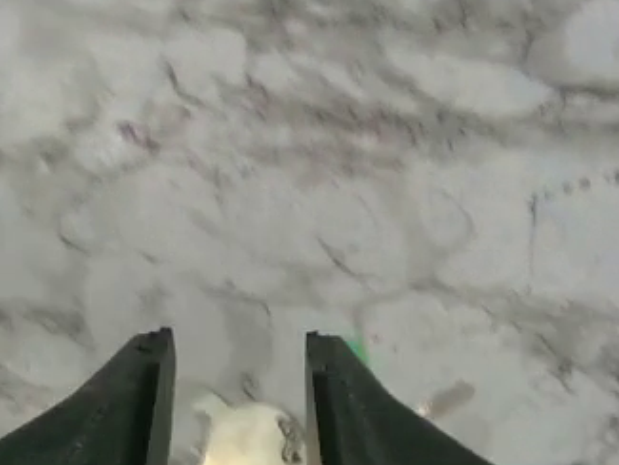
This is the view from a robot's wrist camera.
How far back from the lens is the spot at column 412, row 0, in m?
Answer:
0.356
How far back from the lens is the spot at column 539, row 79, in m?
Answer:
0.344
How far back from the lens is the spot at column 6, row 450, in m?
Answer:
0.086
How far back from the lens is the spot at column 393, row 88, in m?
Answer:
0.351
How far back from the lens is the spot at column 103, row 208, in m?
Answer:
0.358
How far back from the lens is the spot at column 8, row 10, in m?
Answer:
0.378
